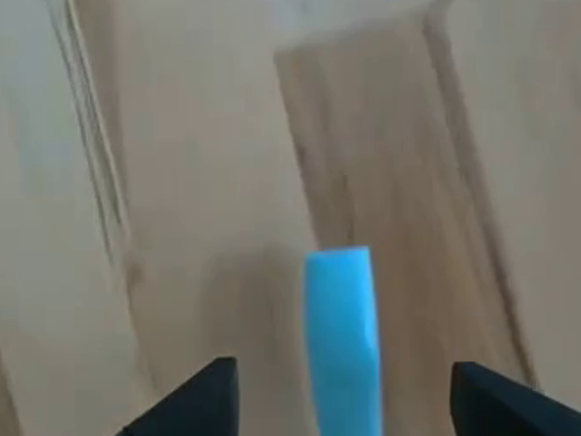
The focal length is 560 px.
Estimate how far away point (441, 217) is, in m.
0.13
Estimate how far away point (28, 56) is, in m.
0.14
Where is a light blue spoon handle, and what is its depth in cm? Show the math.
Position in the image: (343, 322)
Edge pixels: (318, 425), (381, 421)
Apparent span = √((381 - 318)² + (425 - 421)²) = 63 px
True span ≈ 1.3 cm
Depth = focal length × true span / apparent span = 560 × 1.3 / 63 = 11.6 cm
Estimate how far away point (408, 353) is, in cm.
13.2
